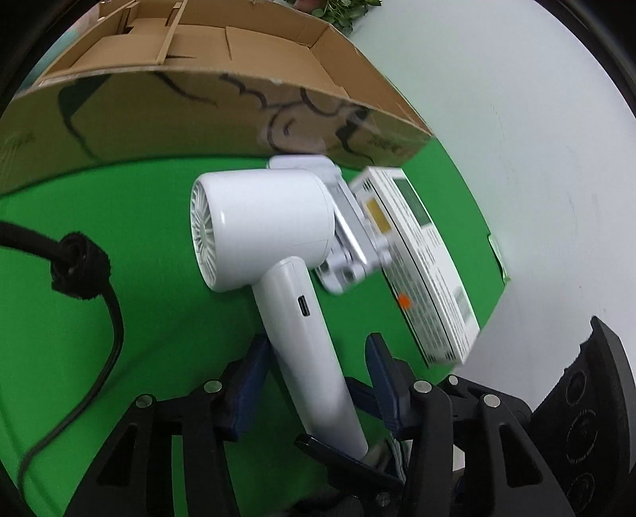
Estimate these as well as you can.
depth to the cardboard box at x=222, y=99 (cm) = 10.3
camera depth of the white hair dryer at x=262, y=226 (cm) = 9.5
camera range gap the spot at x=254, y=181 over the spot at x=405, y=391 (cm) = 2.4
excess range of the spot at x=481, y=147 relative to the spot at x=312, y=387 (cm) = 36.0
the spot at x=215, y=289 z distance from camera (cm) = 10.3
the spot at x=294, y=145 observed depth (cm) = 17.0
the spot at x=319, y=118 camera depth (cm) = 14.8
